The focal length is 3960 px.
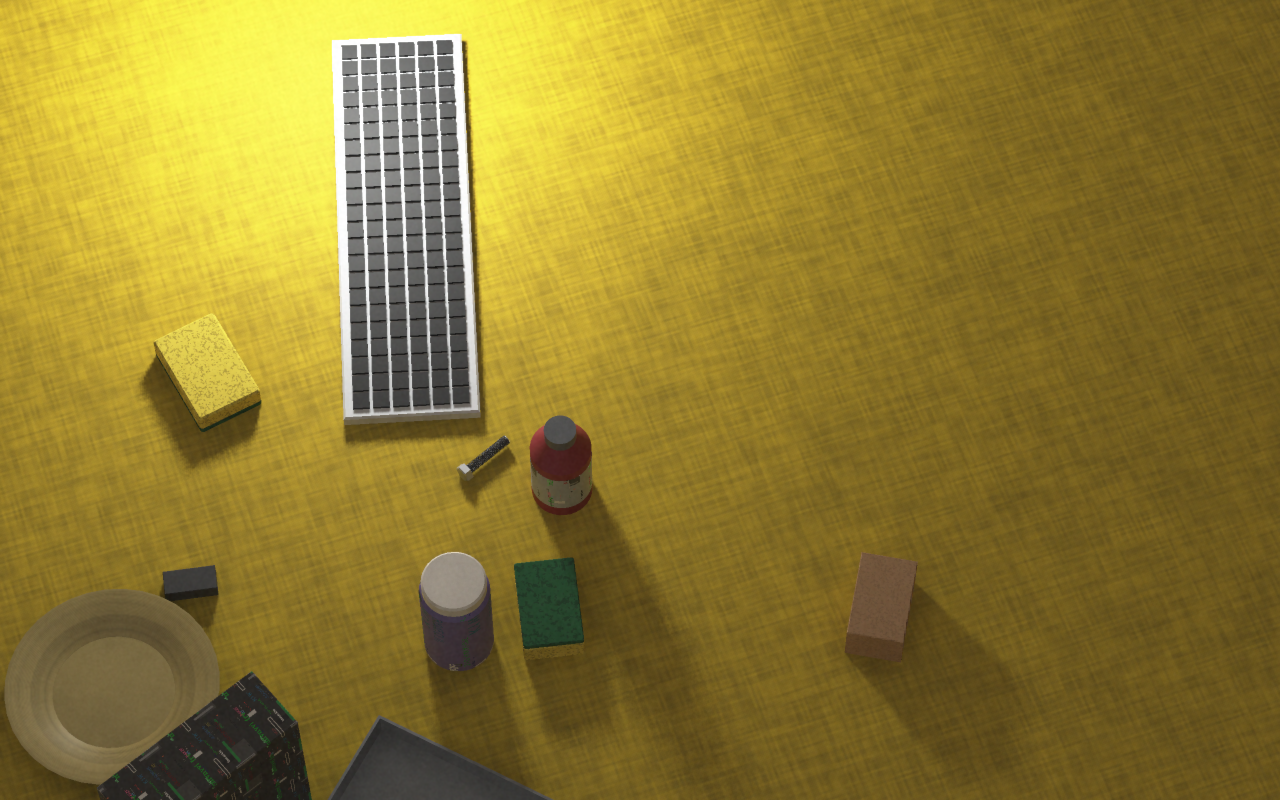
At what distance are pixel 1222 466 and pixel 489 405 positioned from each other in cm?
69.9

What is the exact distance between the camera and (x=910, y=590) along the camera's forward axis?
11.966 feet

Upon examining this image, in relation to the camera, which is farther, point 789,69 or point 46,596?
point 789,69

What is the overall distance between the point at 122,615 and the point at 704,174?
2.395 ft

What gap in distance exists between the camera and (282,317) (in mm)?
3837

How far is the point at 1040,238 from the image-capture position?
388.0 cm

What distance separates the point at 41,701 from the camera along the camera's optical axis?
363.2 cm

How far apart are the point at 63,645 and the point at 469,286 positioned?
20.82 inches

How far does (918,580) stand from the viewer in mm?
3701

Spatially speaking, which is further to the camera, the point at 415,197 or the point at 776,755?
the point at 415,197

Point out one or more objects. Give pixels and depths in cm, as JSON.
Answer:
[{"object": "bottle", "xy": [561, 466], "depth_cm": 365.9}, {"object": "jar", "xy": [456, 611], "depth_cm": 354.5}]

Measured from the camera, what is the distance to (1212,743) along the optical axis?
3.62 m

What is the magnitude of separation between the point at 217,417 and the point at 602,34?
22.72 inches

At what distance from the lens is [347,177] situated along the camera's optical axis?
3.89 m

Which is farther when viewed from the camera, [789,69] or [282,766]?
[789,69]

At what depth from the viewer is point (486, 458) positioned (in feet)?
12.31

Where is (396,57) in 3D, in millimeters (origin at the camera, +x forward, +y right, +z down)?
(3965, -244, -343)

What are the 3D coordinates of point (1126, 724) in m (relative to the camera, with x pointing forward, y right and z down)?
(3.630, 0.445, 0.297)
